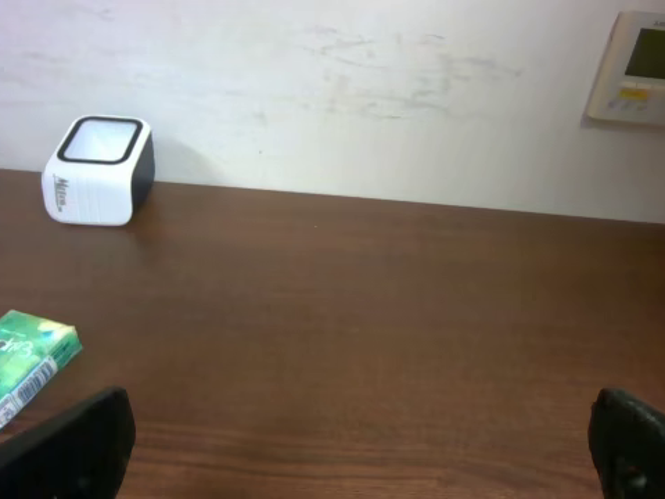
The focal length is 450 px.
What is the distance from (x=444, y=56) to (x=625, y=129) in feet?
0.934

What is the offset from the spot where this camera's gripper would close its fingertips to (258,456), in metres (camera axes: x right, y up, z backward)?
(-0.049, -0.090, -0.177)

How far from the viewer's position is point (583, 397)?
33.3 cm

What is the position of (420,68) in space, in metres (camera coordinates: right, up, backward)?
(0.112, 0.230, -0.565)

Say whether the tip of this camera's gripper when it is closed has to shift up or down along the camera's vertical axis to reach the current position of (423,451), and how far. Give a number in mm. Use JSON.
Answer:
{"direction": "down", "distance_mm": 94}

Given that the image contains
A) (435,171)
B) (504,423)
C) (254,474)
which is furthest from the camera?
(435,171)

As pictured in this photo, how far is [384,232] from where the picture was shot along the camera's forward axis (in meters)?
0.551

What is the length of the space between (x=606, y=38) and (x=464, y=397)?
1.660ft

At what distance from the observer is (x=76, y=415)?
0.264ft

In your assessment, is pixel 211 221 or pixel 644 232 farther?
pixel 644 232

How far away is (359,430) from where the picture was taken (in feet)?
0.963

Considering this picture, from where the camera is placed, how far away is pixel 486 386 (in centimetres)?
33.6

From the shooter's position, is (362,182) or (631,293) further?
(362,182)

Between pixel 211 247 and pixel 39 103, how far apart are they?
1.056 ft

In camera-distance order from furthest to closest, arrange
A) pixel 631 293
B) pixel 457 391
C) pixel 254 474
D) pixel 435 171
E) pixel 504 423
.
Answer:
pixel 435 171, pixel 631 293, pixel 457 391, pixel 504 423, pixel 254 474

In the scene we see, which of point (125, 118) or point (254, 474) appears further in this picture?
point (125, 118)

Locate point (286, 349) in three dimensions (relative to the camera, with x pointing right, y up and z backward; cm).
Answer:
(-3.6, -7.9, -35.5)

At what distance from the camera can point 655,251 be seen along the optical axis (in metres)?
0.574

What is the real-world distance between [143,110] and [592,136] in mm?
610

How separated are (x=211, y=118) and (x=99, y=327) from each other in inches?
13.02

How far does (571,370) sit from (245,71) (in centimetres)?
49.0

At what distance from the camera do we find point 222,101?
0.585 meters

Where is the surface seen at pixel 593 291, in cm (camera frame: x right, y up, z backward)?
(28.2, -4.6, -47.0)

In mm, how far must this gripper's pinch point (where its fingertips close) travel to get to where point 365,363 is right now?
259

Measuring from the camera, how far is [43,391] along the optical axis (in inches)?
11.96

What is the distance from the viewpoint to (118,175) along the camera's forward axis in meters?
0.489

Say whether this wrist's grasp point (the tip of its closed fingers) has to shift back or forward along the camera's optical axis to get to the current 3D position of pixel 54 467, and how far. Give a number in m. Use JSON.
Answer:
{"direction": "back", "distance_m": 0.020}
